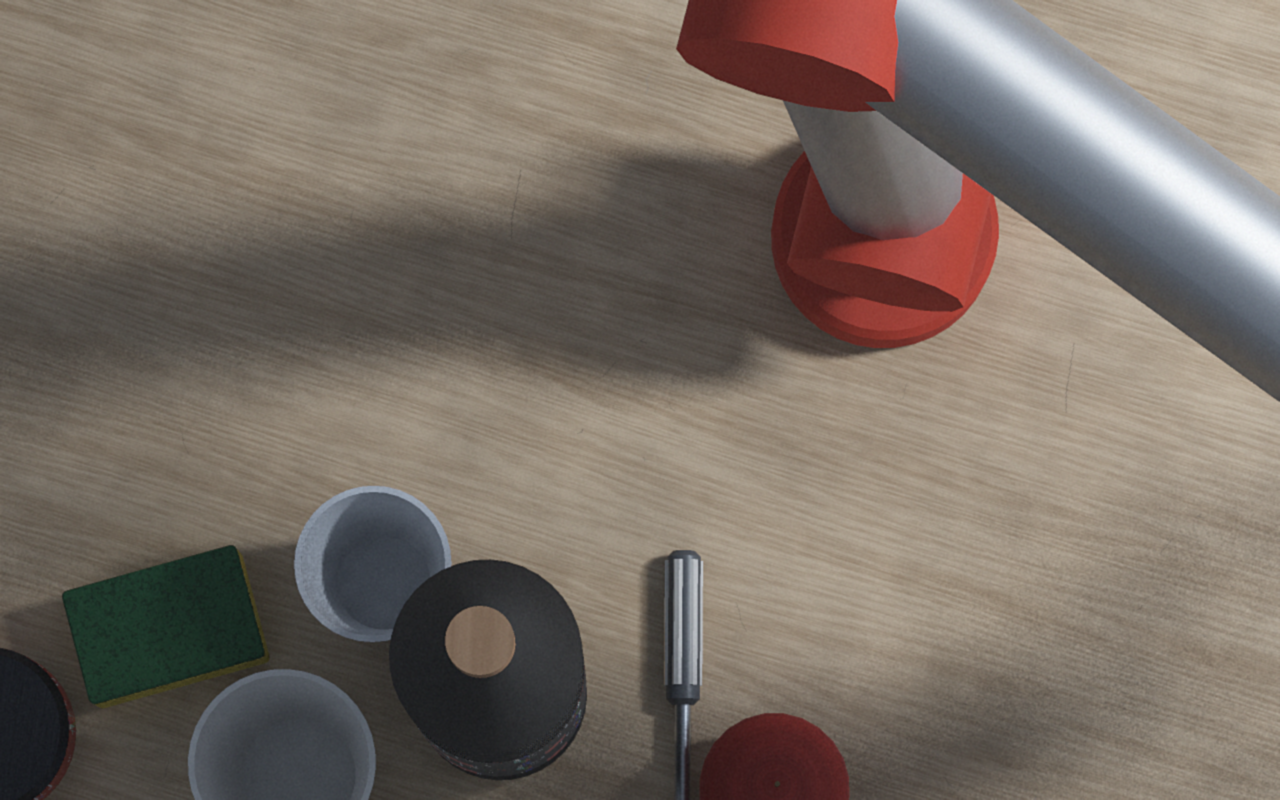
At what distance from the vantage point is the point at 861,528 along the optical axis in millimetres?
2077

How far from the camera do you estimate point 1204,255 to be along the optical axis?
62.75 inches

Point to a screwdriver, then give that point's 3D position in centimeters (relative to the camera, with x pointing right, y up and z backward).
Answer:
(683, 654), at (2.2, -12.9, -204.9)

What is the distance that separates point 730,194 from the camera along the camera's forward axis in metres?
2.102

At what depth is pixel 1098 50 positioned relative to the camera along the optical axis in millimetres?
2114

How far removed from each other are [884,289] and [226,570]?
36.1 centimetres

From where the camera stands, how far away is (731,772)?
1.995 meters

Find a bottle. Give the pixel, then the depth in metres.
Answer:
[490, 668], 1.754 metres

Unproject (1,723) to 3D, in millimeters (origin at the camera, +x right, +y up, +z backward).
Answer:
(-320, -162, -2025)

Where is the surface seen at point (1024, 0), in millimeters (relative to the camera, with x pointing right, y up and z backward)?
(201, 209, -2118)

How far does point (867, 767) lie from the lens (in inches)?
81.06

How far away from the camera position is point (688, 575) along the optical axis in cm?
205.5

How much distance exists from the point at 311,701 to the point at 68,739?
127 mm

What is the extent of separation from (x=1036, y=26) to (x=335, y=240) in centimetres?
59.8

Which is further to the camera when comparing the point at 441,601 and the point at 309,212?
the point at 309,212

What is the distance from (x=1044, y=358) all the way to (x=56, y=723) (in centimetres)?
53.8

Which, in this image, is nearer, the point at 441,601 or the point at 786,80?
the point at 786,80

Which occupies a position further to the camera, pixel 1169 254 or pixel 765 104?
pixel 765 104

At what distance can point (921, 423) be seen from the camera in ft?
6.840
